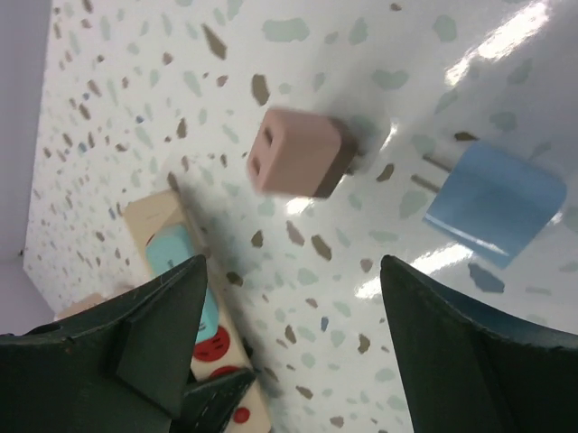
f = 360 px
<question>If you average the pixel positions of the pink adapter near (x=294, y=154) and the blue adapter near (x=491, y=202), is the result to the right or left of the blue adapter near (x=491, y=202)?</question>
<answer>left</answer>
<question>To grab the pink adapter near (x=294, y=154) from the side while staying clear of the blue adapter near (x=491, y=202), approach from its right or left side, camera's view?</question>
<answer>left</answer>
